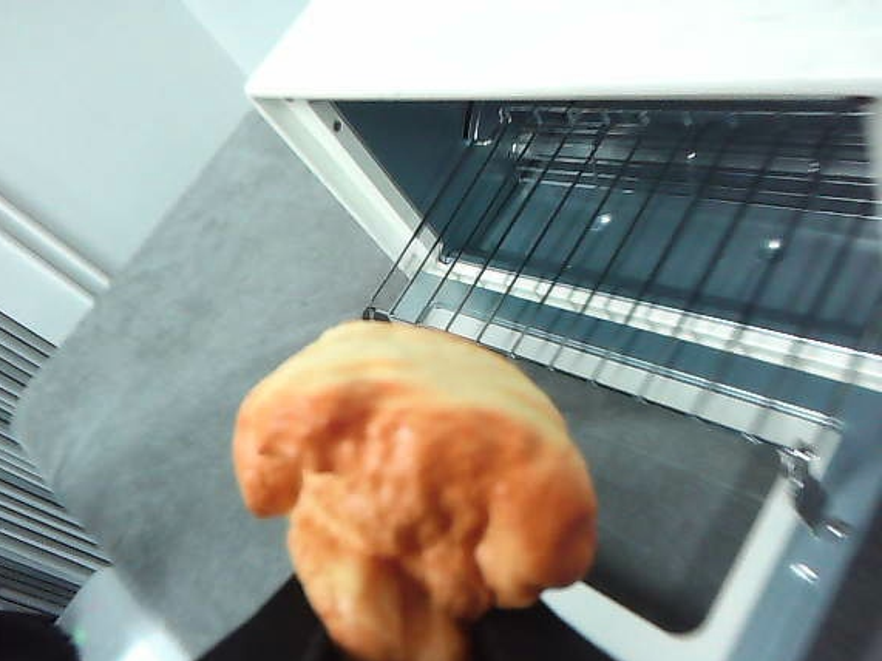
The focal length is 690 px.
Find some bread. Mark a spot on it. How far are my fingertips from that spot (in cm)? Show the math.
Where the fingertips would meet: pixel (405, 535), depth ≈ 12.3 cm
Bread: pixel (411, 501), depth ≈ 7.8 cm
Forward = object depth - fingertip depth = 7.8 - 12.3 = -4.5 cm
Right of the fingertips ≈ 0.0 cm
Down from the fingertips ≈ -1.5 cm
Total distance = √(forward² + right² + down²) = √((-4.5)² + 0.0² + (-1.5)²) = 4.7 cm
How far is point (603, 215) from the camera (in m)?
0.428
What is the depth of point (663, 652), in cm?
27.4
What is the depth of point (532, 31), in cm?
24.4
